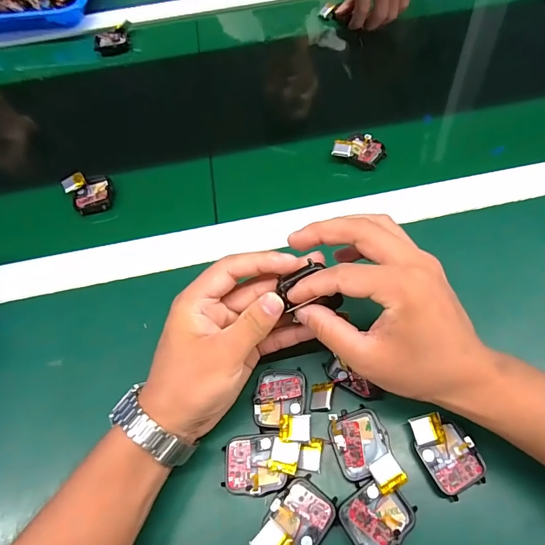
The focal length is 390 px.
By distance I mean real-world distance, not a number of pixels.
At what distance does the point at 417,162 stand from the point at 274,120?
395mm

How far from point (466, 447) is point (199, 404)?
0.605 feet

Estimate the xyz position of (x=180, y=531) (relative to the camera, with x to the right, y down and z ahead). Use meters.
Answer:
(-0.060, 0.174, 0.260)

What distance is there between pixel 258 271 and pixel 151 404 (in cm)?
10.4

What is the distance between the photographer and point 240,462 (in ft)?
0.880

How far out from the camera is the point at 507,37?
634 millimetres

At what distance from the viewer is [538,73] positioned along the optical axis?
24.70 inches

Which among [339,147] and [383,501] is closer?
[383,501]

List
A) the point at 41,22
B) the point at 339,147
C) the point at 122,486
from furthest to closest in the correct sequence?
the point at 41,22
the point at 339,147
the point at 122,486

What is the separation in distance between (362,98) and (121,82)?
31.08 inches

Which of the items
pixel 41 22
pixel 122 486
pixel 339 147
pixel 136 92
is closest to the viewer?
pixel 122 486

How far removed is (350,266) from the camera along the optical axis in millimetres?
225

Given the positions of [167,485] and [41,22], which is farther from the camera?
[41,22]

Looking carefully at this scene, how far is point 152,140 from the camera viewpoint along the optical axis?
56.80 inches

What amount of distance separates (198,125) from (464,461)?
139.2 cm

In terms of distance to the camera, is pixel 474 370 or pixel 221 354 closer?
pixel 474 370

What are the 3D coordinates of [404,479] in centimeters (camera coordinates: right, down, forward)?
(8.7, 13.6, 24.0)

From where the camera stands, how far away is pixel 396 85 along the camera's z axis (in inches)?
36.99

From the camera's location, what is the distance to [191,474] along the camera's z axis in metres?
0.272

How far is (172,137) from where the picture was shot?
1442 millimetres

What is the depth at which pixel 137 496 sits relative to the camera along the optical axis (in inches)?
9.22

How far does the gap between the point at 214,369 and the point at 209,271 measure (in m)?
0.062

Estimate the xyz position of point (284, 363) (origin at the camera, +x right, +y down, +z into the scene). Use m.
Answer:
(0.011, 0.074, 0.311)
